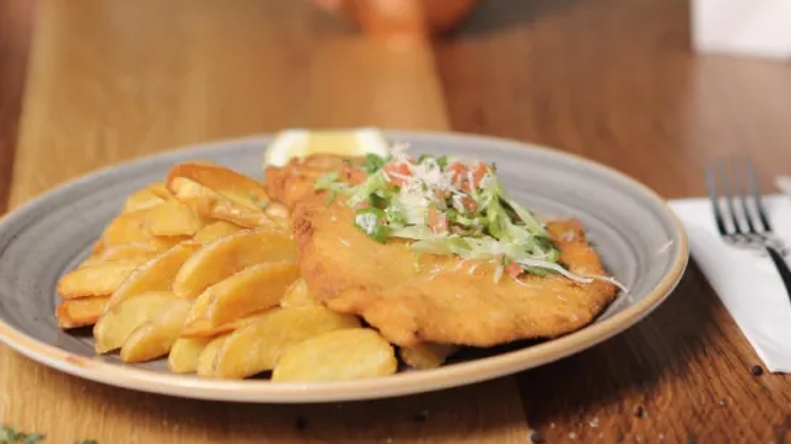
Measure the shredded lettuce garnish at (x=446, y=211) to the golden fried cutlet at (x=433, y=276), straight line. [centimeters] Format: JSON

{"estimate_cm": 3.8}

Pick the farther one: the surface at (x=132, y=97) or the shredded lettuce garnish. Format: JSON

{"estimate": "surface at (x=132, y=97)"}

How distant is the surface at (x=203, y=74) from the surface at (x=439, y=311)? [centimeters] Format: JSON

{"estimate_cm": 46.6}

The surface at (x=437, y=108) or the golden fried cutlet, farther from camera? Format: JSON

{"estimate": "surface at (x=437, y=108)"}

Of the two, the surface at (x=203, y=74) and the surface at (x=439, y=311), which one is farther back? Format: JSON

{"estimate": "surface at (x=203, y=74)"}

If I drew a straight line from the surface at (x=132, y=97) to the surface at (x=437, y=108), how long would it be? [centimeters] Format: JSON

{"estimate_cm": 15.2}

